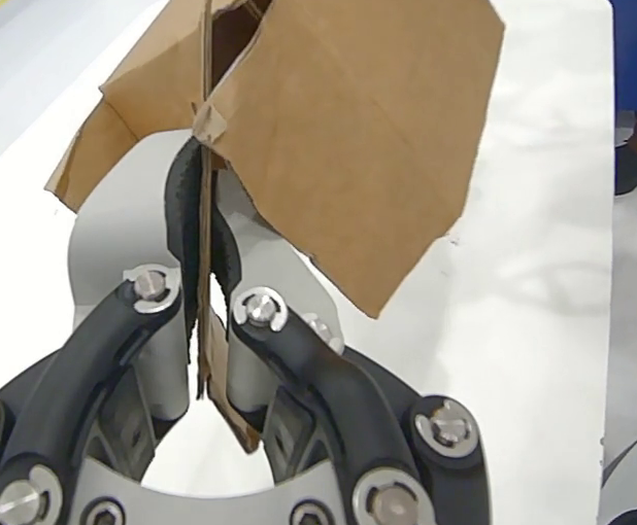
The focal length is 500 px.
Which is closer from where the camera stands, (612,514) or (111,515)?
(111,515)

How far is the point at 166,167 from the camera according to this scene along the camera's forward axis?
0.334ft

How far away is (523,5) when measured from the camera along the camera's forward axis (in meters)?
0.53

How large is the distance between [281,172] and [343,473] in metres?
0.06

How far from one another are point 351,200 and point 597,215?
1.028 ft

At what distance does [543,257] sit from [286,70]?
30.5 cm

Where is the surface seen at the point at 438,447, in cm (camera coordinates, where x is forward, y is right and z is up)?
(8.0, 1.7, -2.6)

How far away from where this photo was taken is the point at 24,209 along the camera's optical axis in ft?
1.50

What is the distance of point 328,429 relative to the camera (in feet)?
0.25

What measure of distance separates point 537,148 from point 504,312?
0.495ft

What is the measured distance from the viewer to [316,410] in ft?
0.26

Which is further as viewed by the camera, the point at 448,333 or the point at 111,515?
the point at 448,333

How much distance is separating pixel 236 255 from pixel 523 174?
35.9 cm

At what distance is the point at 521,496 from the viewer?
0.952 feet

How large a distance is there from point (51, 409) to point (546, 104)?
0.47m

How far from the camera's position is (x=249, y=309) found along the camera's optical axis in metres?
0.09

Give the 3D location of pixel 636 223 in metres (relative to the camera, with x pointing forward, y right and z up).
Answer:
(1.156, 0.650, 0.085)

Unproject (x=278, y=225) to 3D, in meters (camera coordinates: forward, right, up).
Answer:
(0.108, -0.008, 0.008)

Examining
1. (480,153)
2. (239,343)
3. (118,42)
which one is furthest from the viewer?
(118,42)

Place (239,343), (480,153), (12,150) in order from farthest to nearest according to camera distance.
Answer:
(12,150), (480,153), (239,343)

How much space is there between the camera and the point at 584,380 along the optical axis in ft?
1.05

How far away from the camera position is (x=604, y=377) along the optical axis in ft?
1.05

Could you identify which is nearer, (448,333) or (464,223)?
(448,333)
